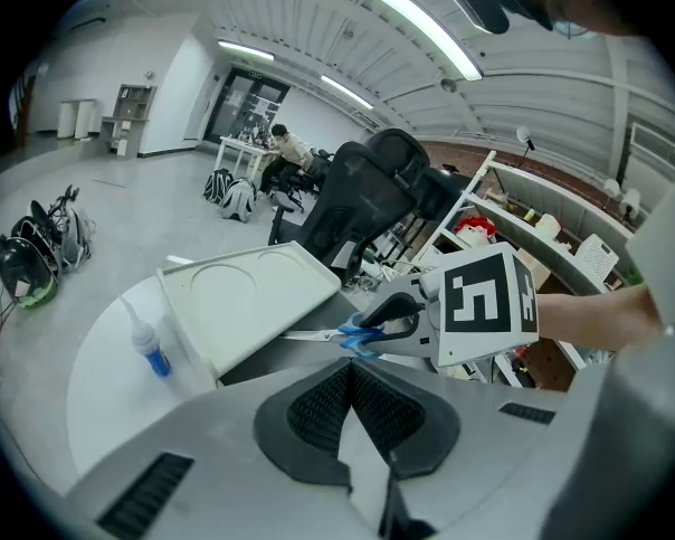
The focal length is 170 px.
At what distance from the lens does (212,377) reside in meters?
0.111

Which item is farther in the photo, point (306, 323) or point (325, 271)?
point (325, 271)

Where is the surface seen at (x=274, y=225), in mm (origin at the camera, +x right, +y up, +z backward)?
(-337, 239, -863)

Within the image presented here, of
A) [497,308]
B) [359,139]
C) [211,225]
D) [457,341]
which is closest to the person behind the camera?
[497,308]

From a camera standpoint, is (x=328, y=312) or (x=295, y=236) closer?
(x=328, y=312)

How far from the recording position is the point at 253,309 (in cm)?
18.6

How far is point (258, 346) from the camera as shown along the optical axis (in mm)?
158

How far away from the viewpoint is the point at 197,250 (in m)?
1.105

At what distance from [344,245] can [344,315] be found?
0.525 m

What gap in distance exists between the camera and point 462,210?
4.691 feet

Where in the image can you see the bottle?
(148, 350)

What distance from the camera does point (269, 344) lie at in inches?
8.66

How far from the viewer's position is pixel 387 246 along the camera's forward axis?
9.496ft

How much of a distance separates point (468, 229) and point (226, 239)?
2132mm

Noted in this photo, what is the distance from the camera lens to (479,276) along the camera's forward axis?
9.0 cm

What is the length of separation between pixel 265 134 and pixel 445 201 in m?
3.168

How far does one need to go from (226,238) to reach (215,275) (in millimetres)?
1500

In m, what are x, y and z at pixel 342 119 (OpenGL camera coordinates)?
(0.088, 4.217, -3.820)
